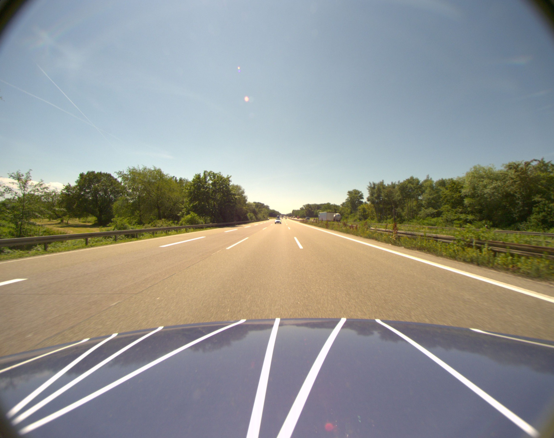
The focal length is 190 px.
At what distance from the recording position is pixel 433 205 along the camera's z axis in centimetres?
4333

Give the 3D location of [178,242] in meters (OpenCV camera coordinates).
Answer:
(-7.08, 1.52, 13.86)

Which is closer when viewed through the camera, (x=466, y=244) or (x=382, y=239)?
(x=466, y=244)

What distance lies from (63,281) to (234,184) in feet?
167

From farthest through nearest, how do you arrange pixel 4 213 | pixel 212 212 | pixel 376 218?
pixel 376 218 > pixel 212 212 > pixel 4 213

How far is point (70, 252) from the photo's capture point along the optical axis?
10031 millimetres

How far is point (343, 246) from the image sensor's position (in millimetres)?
11006

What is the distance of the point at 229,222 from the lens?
44.0m

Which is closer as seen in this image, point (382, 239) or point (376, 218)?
point (382, 239)

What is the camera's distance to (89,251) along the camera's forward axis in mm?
10437

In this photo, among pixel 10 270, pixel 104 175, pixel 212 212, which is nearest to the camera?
pixel 10 270

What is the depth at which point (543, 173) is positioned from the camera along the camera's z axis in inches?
888

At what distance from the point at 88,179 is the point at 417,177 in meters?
101

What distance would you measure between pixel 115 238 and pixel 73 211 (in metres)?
74.3

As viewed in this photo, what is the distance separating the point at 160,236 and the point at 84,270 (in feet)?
43.7

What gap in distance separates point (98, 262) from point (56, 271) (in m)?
1.31

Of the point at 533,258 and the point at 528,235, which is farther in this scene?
the point at 528,235

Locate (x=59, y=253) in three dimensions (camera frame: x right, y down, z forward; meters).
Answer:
(-10.84, 1.62, 9.66)

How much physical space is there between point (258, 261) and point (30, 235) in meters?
28.9

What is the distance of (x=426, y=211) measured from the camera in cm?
4256

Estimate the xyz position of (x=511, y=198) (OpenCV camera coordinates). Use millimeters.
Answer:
(32875, -3216, 27393)

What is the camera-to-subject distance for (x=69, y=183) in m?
65.2

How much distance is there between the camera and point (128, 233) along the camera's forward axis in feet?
47.3
